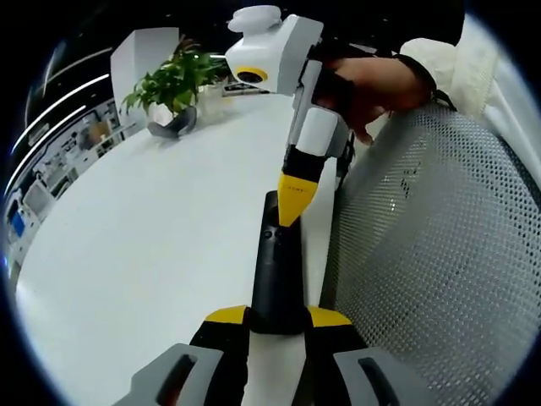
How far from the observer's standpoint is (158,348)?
0.091 metres

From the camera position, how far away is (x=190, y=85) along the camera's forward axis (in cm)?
40.5

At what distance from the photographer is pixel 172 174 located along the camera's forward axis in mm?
281

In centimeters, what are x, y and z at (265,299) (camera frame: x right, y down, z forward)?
(-1.0, 5.8, 11.7)

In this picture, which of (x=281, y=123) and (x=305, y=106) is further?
(x=281, y=123)

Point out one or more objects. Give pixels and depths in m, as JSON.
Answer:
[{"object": "black remote control", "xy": [275, 279], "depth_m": 0.126}]

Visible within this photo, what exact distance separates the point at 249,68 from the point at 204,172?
201 mm

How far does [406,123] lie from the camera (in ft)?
0.387

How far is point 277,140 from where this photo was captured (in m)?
0.360

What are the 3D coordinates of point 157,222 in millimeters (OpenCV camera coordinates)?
(-159, 6, 194)

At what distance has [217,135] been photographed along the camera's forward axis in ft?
1.359

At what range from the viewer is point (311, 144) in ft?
0.339

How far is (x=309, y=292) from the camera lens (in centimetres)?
13.4

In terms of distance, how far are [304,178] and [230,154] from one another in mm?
248

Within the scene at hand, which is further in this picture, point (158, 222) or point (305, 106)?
point (158, 222)

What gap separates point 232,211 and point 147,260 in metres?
0.117

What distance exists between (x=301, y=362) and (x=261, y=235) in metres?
0.109

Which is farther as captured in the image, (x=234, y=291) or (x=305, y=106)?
(x=234, y=291)
